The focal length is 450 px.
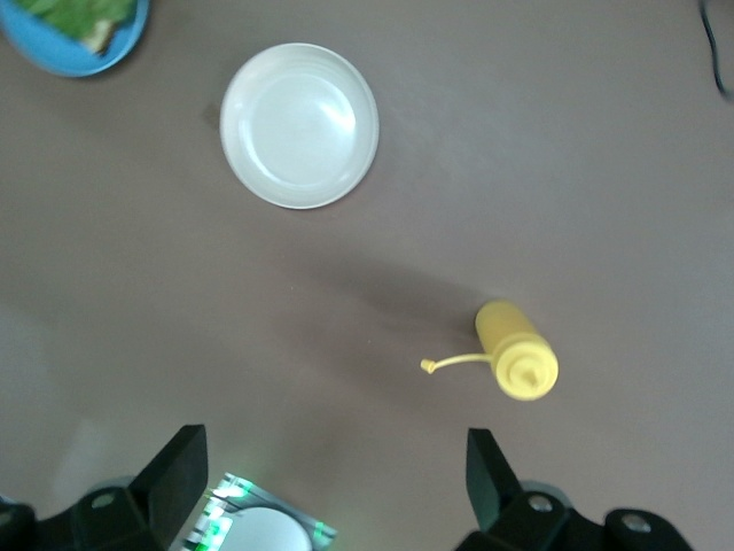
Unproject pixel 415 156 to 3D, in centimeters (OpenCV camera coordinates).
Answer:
(5.9, -15.5, 57.2)

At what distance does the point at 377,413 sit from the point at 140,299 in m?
0.389

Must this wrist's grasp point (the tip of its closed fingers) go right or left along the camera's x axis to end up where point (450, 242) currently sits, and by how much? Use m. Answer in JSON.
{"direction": "right", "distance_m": 0.117}

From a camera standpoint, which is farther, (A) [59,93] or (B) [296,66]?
(A) [59,93]

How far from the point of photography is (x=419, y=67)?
0.549 metres

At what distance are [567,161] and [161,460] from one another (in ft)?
1.851

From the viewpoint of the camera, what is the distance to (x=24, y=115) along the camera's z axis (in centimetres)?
61.2

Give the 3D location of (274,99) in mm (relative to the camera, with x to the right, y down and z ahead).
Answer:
(-122, -229, 568)

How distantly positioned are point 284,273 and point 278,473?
0.320m

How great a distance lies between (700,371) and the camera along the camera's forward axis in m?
0.593

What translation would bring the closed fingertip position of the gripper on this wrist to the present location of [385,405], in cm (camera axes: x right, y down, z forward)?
(3.4, 12.8, 48.6)

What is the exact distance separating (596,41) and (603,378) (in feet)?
1.415

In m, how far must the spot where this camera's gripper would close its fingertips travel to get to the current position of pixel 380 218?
0.452

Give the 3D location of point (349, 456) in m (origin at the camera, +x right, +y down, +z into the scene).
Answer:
(-0.031, 0.272, 0.673)

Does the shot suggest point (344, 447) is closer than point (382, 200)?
No

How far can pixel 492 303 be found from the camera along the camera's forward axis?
0.593 meters

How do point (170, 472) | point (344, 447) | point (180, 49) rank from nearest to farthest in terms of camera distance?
point (170, 472)
point (180, 49)
point (344, 447)

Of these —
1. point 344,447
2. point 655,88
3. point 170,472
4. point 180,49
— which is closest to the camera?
point 170,472

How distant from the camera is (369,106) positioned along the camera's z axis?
21.54 inches

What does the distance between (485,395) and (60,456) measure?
2.274 ft

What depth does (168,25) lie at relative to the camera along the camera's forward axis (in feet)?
1.867

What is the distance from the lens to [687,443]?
61.6 centimetres

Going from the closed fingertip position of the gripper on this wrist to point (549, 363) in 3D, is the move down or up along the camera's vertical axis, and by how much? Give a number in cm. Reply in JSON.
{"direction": "down", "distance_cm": 2.6}

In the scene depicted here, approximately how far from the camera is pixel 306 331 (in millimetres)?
637

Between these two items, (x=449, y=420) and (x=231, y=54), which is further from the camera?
(x=449, y=420)

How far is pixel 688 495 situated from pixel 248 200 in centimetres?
75.1

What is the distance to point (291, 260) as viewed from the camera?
0.617 meters
